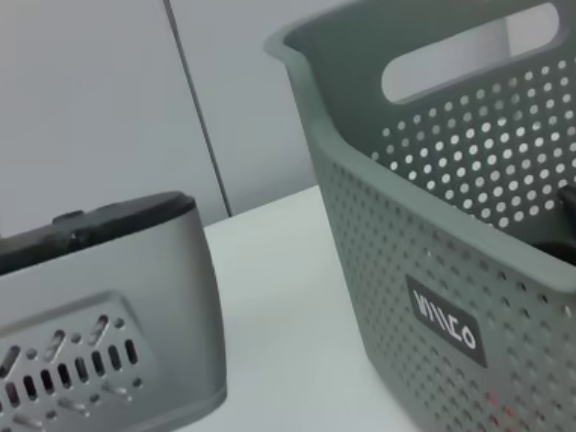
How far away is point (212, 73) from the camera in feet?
2.476

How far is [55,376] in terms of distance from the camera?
182mm

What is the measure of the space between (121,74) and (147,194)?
0.339ft

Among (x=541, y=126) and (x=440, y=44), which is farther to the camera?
(x=440, y=44)

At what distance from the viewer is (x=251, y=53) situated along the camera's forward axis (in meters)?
0.760

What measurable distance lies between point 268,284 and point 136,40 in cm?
23.3

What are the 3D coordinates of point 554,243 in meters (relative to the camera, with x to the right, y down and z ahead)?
(0.156, 0.017, 0.555)

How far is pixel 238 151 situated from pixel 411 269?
431 millimetres

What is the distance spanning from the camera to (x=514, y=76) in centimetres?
53.6

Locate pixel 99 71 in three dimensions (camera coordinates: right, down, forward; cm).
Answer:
(-15.0, -11.5, 72.4)

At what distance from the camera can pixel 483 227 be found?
11.66 inches

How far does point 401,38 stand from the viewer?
1.645 feet

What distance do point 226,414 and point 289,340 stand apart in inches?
2.87

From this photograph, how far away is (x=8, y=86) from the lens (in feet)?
2.311

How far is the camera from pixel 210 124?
2.520 ft

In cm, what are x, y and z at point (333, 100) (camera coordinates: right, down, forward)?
(2.4, -6.2, 49.2)

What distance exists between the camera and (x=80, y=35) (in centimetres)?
71.0

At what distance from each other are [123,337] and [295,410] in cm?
32.8

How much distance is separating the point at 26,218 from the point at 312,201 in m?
0.235

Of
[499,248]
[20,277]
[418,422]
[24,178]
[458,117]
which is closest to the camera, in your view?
[20,277]

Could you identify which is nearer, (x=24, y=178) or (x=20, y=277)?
(x=20, y=277)

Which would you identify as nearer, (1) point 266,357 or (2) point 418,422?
(2) point 418,422

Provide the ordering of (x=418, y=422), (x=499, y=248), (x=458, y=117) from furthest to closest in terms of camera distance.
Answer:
(x=458, y=117), (x=418, y=422), (x=499, y=248)
